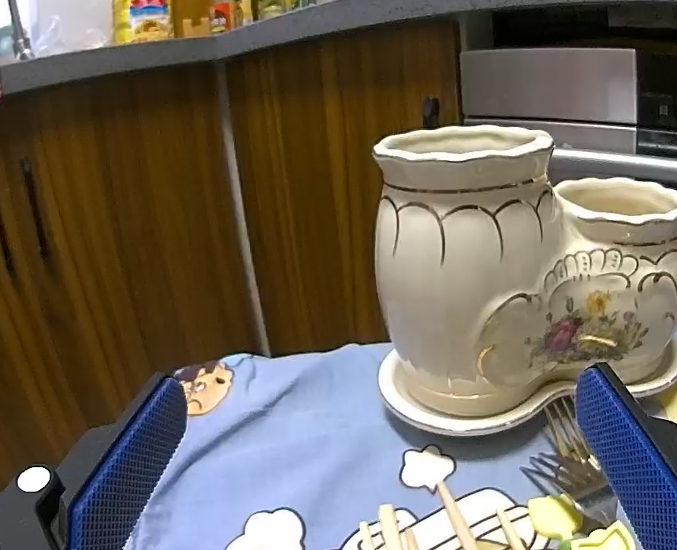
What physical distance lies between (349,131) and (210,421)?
47.5cm

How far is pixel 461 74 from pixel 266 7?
2.554 feet

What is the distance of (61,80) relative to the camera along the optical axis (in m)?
0.577

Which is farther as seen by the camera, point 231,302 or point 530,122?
point 231,302

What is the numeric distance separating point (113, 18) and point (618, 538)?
1315 millimetres

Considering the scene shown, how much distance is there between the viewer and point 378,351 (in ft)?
1.063

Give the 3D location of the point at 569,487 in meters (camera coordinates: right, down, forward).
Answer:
(0.108, 0.105, 0.199)

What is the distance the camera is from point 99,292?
28.45 inches

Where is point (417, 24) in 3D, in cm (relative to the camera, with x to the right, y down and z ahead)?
(8.8, -29.1, 50.7)

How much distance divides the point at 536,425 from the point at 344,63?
0.523m

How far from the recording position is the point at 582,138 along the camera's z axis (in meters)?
0.427

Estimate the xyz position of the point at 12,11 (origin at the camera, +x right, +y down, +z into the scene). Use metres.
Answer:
(-0.752, -0.561, 0.785)

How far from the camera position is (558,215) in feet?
0.667

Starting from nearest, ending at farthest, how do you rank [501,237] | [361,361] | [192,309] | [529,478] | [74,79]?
[501,237], [529,478], [361,361], [74,79], [192,309]

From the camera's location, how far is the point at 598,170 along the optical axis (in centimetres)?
38.6

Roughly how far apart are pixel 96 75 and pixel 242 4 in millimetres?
493

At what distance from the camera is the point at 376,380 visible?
0.976 ft

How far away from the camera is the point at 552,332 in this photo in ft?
0.692

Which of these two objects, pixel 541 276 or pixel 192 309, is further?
pixel 192 309

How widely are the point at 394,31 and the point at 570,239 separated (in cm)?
42.8

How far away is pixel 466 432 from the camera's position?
222 mm

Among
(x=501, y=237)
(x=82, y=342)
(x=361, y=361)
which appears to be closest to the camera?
(x=501, y=237)

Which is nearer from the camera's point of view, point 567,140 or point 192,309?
point 567,140
